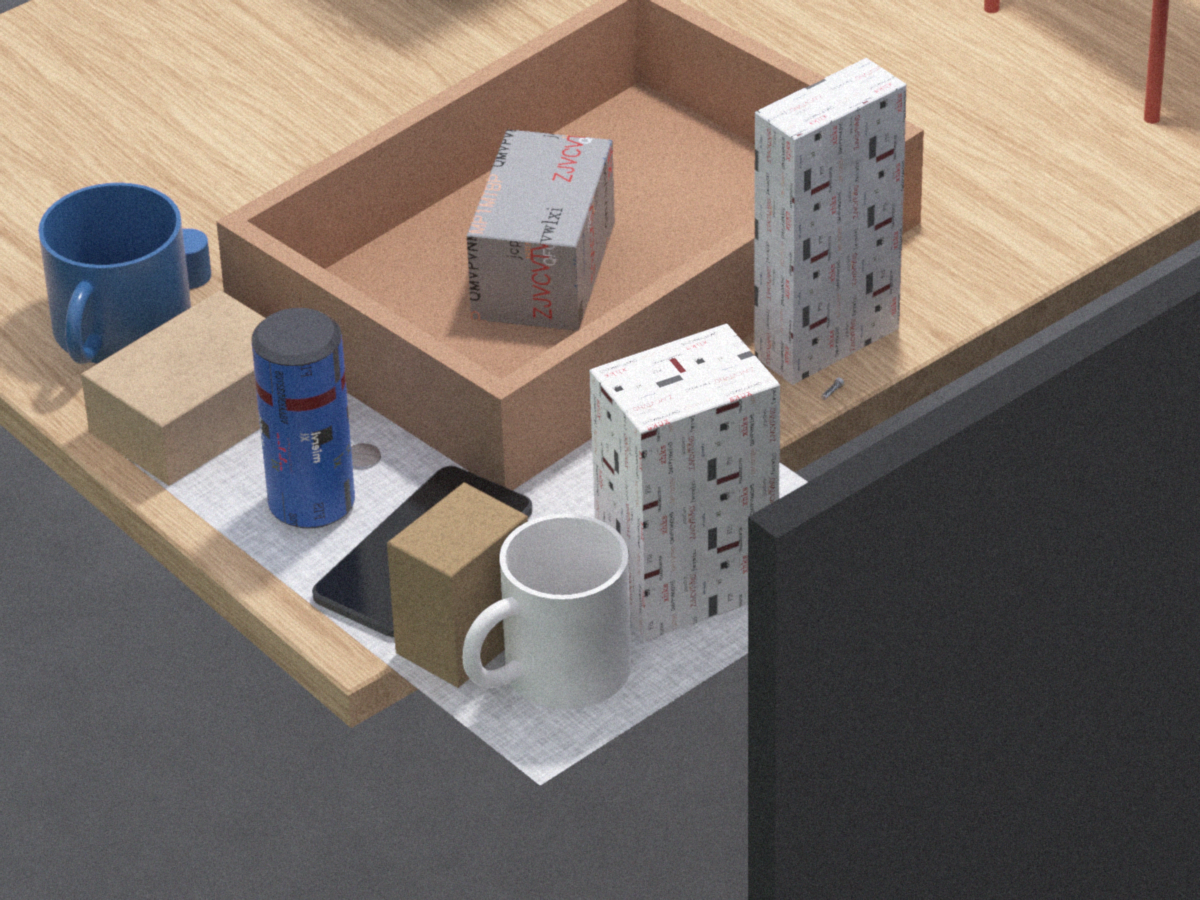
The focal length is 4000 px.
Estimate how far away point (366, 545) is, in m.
2.391
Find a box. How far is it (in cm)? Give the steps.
Location: (449, 580)
Edges: (408, 659), (477, 490)
Apparent span = √((477 - 408)² + (659 - 490)²) = 183 px
True span ≈ 10.7 cm
Distance from the camera = focal length × true span / apparent span = 4000 × 10.7 / 183 = 233.9 cm
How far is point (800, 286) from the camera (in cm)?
246.4
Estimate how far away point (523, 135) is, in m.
2.602
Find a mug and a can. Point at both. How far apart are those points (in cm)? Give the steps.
Mug: at (112, 267), depth ≈ 249.3 cm
Can: at (303, 417), depth ≈ 235.5 cm
Offset in the image plane ≈ 16.0 cm
Depth offset = 249.3 - 235.5 = 13.8 cm
Distance = √(offset in the image plane² + depth offset²) = √(16.0² + 13.8²) = 21.1 cm
